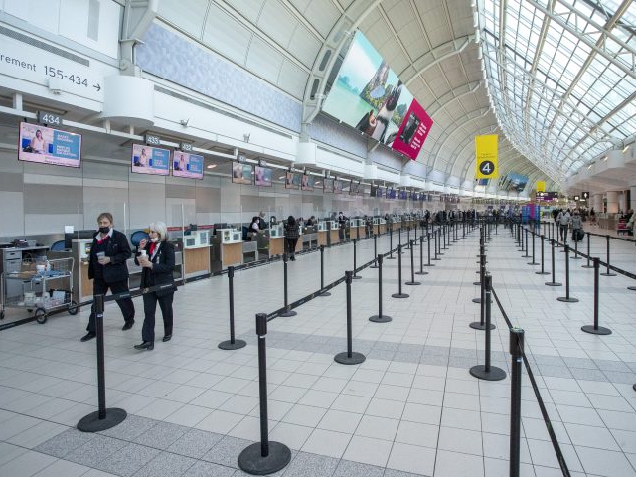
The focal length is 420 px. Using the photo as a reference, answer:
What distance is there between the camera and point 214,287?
32.6 ft

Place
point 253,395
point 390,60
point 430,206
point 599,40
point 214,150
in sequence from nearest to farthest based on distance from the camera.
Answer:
point 253,395 → point 214,150 → point 599,40 → point 390,60 → point 430,206

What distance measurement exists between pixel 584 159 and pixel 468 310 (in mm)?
38531

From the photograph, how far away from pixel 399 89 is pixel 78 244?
19.4m

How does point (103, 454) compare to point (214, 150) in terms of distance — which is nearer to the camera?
point (103, 454)

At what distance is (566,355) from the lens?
5.04 metres

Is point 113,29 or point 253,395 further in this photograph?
point 113,29

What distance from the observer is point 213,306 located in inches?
312

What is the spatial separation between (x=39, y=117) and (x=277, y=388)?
580 centimetres

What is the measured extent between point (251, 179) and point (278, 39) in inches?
178

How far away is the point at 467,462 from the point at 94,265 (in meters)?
5.11

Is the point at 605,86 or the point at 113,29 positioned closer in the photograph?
the point at 113,29

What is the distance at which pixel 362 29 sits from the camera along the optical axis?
1764 cm

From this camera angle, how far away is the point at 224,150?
12494 millimetres

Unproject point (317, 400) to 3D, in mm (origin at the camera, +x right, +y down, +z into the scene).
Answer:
(-6, 1514, 3916)

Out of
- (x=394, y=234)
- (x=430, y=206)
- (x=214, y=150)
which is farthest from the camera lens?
(x=430, y=206)

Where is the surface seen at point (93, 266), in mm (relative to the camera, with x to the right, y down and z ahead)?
(-3102, 392, 5725)

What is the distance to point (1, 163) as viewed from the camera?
9030 mm

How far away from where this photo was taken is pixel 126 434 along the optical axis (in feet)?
10.9

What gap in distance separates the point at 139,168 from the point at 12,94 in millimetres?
2824

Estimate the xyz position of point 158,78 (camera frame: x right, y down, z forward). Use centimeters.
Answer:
(-359, -361, 935)

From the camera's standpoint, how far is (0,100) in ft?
22.0

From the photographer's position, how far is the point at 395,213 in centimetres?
3526
